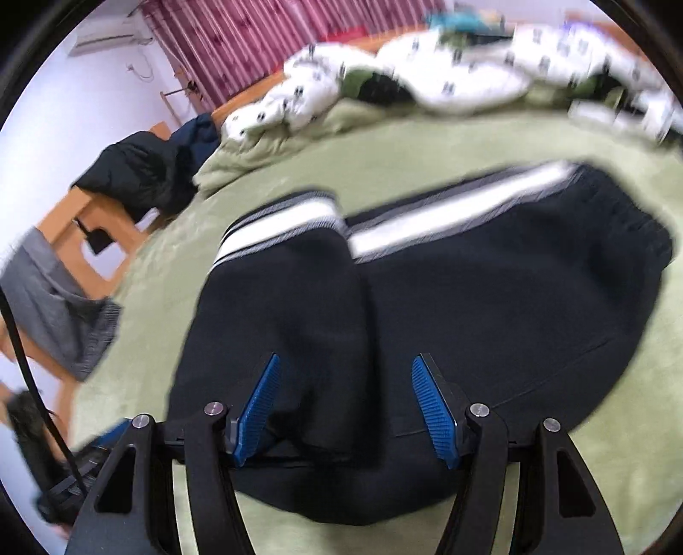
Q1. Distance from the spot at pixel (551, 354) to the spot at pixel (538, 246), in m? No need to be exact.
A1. Approx. 0.09 metres

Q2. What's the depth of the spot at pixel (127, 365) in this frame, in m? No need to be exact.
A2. Approx. 0.34 metres

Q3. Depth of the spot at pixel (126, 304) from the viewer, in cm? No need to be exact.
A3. Approx. 52 centimetres

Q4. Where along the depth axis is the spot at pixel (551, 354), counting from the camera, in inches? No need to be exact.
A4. Approx. 5 inches

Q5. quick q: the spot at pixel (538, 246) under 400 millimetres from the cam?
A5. Yes

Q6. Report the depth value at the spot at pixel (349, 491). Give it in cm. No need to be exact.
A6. Approx. 12 centimetres

